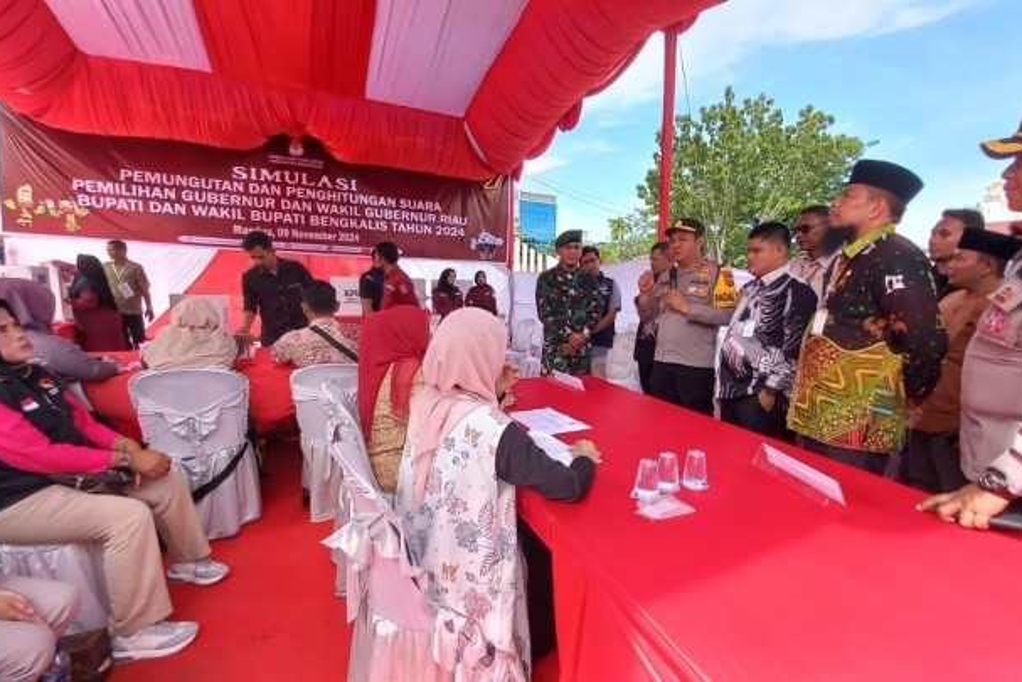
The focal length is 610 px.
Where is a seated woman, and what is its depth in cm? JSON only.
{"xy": [477, 494], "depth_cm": 133.9}
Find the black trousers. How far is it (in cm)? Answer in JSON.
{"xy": [847, 455], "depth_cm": 170.9}
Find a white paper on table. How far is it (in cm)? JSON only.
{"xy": [548, 421], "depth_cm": 188.3}
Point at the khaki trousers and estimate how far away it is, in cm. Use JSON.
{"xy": [115, 538], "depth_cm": 175.6}
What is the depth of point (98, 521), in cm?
174.4
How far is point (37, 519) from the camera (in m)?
1.681
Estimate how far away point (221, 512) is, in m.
2.441
